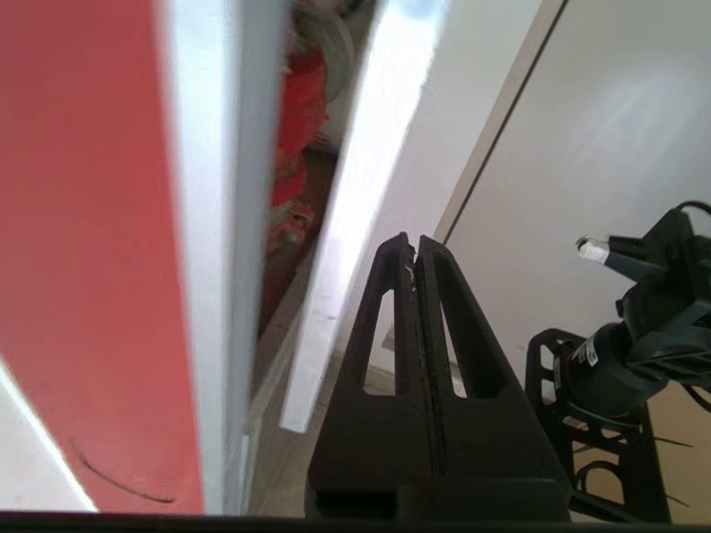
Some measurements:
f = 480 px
Judging from the image, how far is the point at 629,23 from the point at 643,129 in millimetres?
Looks like 156 mm.
For this image, determine the depth of the point at 629,23. (in millimetres)
611 mm.
In this picture, how far from the camera is the point at 563,127 in millimetres?
The depth is 731 mm.
